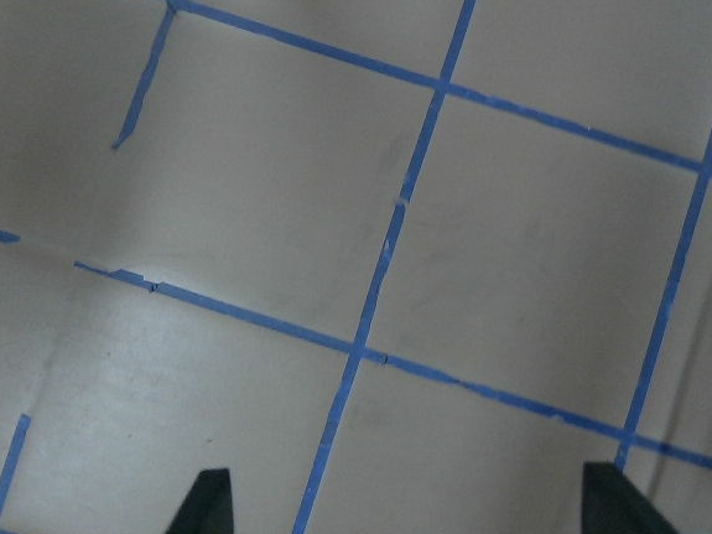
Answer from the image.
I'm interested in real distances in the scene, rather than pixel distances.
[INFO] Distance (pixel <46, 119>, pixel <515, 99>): 403 millimeters.
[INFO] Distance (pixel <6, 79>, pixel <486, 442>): 514 millimeters.
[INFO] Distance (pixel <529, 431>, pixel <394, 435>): 113 millimeters.
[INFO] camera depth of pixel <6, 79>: 499 millimeters.
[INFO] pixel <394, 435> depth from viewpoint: 482 millimeters.
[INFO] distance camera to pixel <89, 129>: 496 millimeters.
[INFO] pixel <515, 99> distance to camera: 494 millimeters.
